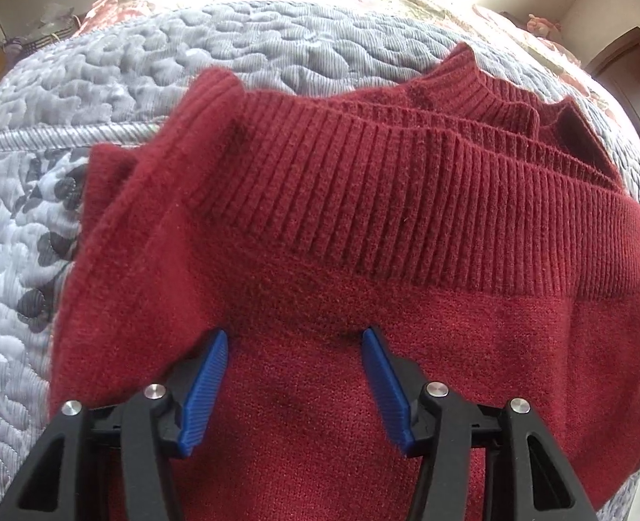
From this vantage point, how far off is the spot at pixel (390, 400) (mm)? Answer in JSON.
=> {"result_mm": 82}
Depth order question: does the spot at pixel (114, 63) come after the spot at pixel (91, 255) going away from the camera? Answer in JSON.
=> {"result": true}
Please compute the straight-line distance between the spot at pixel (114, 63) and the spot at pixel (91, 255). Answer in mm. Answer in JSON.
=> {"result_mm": 154}
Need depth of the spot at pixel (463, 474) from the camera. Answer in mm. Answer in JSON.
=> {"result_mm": 47}
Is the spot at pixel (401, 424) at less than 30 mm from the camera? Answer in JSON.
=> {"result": false}
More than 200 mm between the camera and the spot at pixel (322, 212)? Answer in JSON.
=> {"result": false}
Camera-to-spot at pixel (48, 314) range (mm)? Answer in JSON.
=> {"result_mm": 98}
